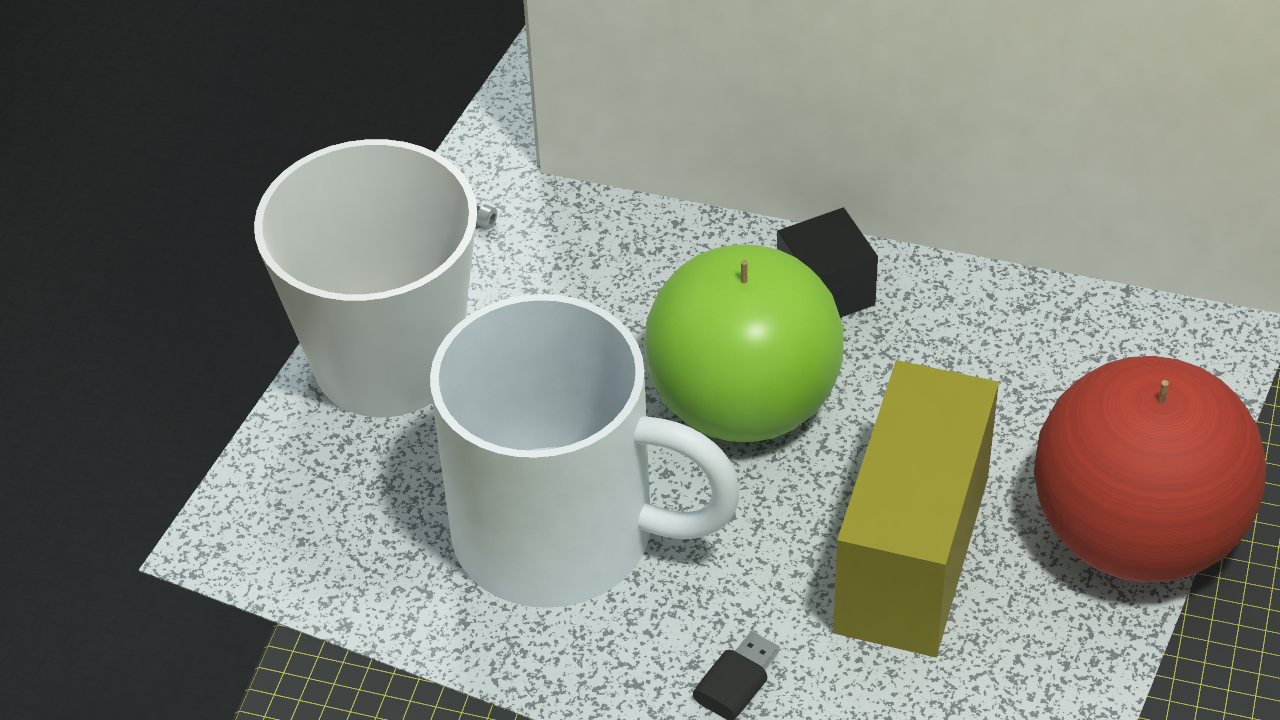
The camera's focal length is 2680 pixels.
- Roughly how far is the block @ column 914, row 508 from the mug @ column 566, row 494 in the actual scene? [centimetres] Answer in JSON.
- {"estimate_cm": 12.2}
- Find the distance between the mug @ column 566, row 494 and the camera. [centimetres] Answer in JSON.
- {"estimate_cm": 93.2}
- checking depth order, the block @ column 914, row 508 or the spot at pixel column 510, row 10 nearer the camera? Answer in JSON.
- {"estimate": "block @ column 914, row 508"}
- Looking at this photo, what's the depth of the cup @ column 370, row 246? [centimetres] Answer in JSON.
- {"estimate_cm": 105.6}
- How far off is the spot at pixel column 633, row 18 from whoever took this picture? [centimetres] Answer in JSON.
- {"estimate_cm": 104.5}
